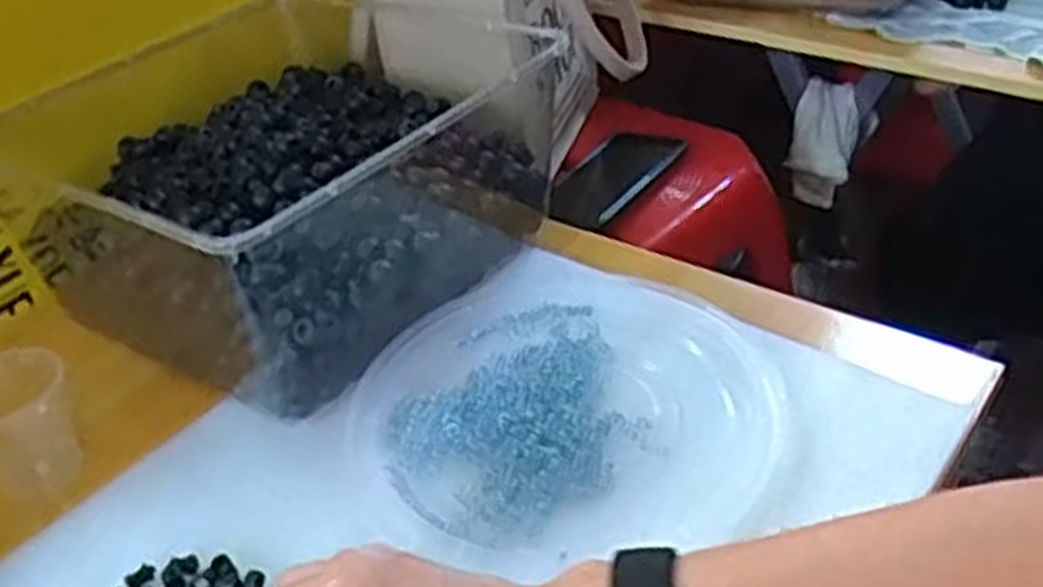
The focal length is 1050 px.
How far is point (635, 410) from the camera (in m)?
0.633
